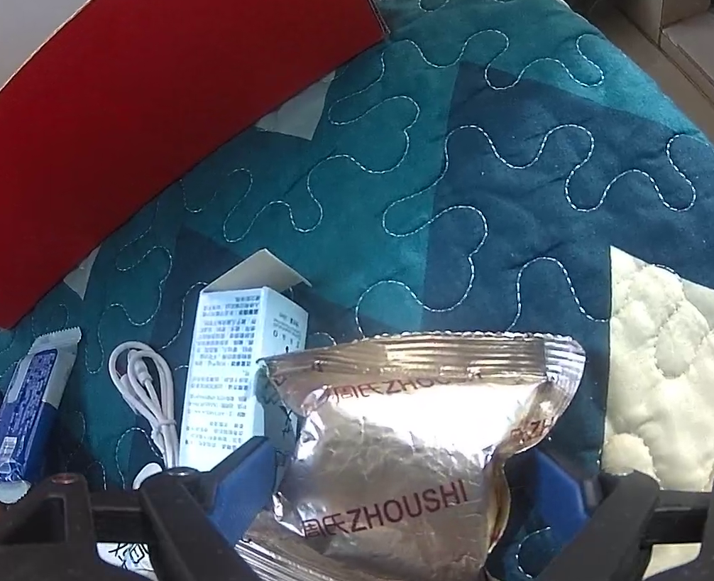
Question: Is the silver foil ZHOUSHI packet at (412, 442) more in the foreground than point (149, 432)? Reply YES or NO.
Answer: YES

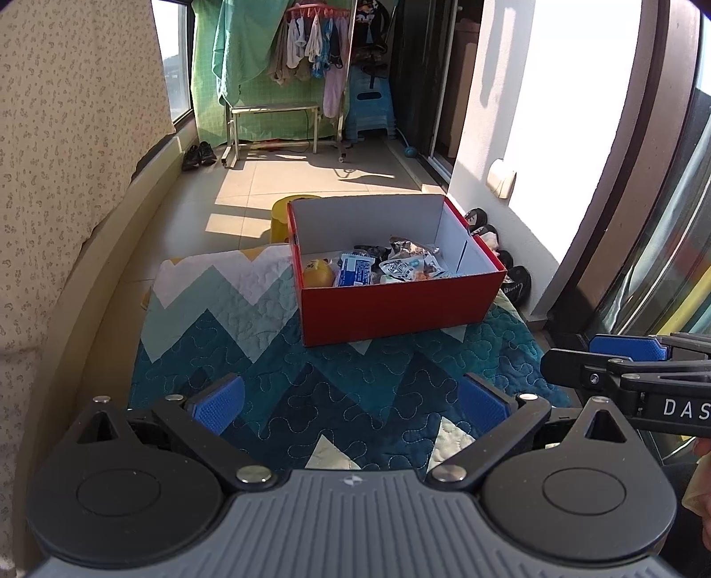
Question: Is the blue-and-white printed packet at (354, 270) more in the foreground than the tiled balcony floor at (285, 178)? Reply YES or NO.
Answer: YES

